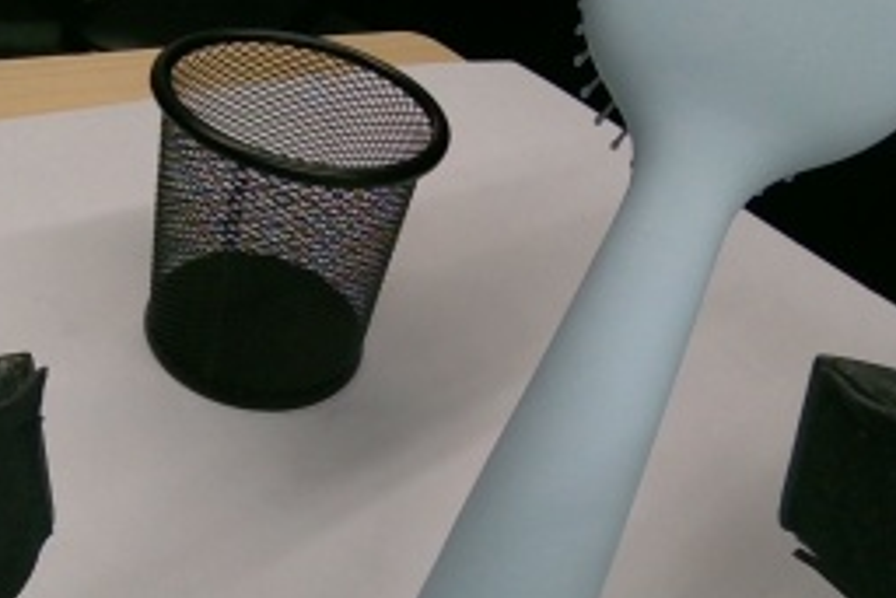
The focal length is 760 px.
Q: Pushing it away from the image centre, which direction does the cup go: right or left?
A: left
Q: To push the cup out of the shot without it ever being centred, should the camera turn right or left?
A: right
